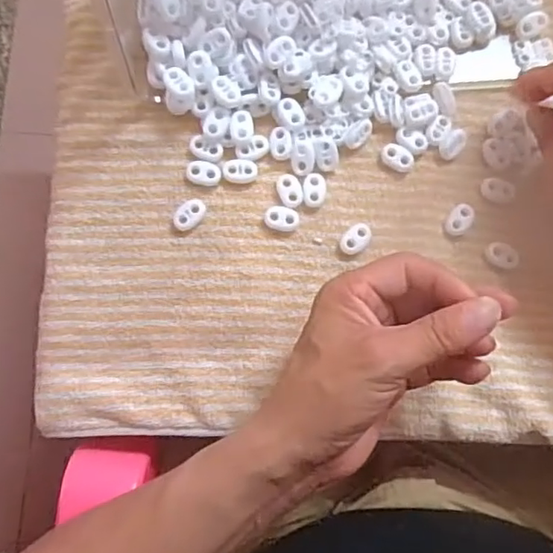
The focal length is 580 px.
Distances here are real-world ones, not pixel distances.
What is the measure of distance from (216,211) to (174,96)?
7.6cm

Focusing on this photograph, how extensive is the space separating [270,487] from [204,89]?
241mm

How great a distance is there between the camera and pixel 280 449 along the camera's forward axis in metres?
0.27

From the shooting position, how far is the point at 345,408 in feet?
0.86

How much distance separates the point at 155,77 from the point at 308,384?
0.22 metres

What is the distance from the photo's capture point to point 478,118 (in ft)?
1.27

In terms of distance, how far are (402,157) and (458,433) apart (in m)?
0.18

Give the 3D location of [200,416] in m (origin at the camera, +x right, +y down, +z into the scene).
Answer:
(-0.047, 0.086, 0.353)

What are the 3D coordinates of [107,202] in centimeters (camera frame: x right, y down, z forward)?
(-11.0, -4.8, 37.4)

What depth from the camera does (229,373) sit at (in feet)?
1.17

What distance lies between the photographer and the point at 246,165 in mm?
373

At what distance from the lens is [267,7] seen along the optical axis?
36.1 cm

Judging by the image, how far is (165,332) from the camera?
1.181 ft

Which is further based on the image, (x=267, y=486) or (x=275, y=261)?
(x=275, y=261)

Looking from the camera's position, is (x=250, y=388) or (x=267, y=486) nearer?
(x=267, y=486)

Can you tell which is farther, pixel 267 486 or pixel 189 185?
pixel 189 185

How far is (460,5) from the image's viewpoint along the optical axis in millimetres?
392

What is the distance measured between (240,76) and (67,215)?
0.14 metres

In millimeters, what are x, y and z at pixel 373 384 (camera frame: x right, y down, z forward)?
(44, 50, 265)

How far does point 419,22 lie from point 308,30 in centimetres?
8.0

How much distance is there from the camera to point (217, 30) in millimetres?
359
